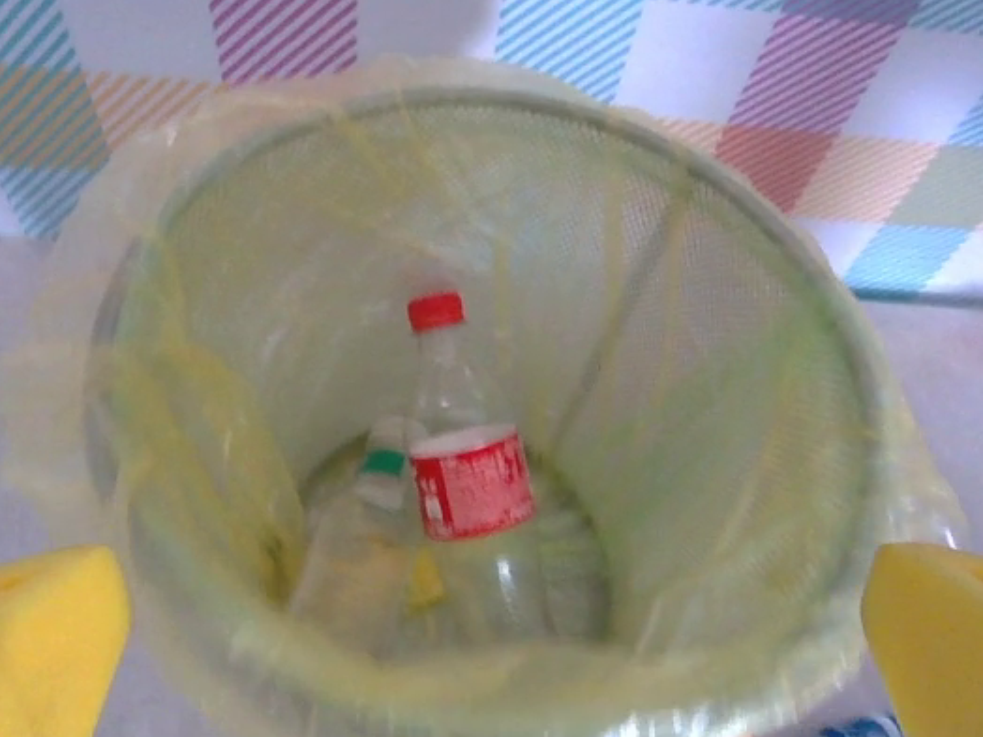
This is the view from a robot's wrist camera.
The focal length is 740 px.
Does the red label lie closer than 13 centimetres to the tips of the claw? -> no
